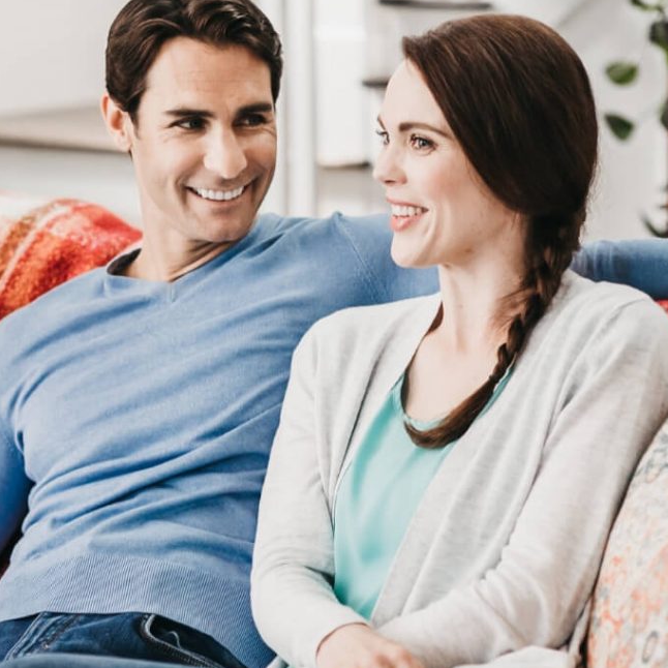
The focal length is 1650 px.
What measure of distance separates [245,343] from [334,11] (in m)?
2.29

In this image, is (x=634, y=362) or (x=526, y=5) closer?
(x=634, y=362)

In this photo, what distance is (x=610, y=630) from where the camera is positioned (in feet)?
4.41

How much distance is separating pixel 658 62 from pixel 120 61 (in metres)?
1.98

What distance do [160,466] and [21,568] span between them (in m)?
0.19

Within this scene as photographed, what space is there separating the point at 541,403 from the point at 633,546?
0.51 feet

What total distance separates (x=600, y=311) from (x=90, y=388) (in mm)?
622

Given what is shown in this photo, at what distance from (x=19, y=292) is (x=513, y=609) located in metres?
0.94

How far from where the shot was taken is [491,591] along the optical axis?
4.53ft

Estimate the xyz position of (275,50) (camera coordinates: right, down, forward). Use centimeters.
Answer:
(-7, -32, 184)

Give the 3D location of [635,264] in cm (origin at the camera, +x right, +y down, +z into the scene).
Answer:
(31, -7, 170)

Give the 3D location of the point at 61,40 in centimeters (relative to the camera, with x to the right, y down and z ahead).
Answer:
(-87, -94, 527)

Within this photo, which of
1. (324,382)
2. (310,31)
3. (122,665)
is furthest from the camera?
(310,31)

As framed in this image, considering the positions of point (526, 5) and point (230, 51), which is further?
point (526, 5)

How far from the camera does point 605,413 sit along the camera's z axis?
4.62 feet

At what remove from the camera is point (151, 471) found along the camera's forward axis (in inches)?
67.8

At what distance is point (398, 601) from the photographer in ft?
4.79

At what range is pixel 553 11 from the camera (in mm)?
3500

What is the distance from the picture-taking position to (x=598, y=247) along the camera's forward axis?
1700mm

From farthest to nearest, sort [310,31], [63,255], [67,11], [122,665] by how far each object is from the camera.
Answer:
[67,11] → [310,31] → [63,255] → [122,665]

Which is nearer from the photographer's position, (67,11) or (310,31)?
(310,31)

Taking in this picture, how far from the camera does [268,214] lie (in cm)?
192

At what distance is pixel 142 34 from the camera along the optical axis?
1782mm
